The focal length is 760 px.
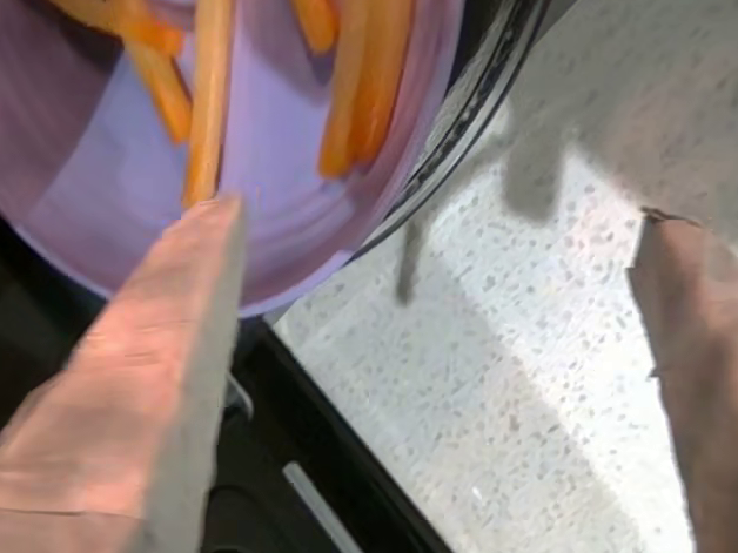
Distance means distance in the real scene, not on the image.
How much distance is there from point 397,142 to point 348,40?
0.027 metres

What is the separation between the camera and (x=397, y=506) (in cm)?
31.8

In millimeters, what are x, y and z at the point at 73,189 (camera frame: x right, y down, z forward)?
(-93, -27, 237)

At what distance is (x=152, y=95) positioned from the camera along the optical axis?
206mm

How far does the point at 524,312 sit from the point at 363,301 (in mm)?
65

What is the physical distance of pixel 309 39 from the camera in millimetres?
173

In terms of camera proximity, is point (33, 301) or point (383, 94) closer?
point (383, 94)

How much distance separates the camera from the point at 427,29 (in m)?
0.149

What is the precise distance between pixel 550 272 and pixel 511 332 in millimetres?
28

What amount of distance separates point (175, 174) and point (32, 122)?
0.055 meters

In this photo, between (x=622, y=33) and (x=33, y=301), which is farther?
(x=33, y=301)

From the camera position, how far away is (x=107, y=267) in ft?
0.731

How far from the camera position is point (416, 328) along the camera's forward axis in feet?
0.905

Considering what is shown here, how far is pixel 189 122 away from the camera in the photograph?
0.205 m

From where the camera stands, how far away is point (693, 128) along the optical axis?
0.198m

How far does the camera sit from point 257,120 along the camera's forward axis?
0.654 feet

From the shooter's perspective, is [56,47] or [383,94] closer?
[383,94]

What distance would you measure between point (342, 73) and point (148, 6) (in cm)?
6.5

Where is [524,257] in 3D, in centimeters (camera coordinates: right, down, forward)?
(4.9, -0.6, 23.9)

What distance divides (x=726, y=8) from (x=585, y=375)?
118mm

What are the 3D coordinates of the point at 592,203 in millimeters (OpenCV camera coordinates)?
(65, -21, 221)
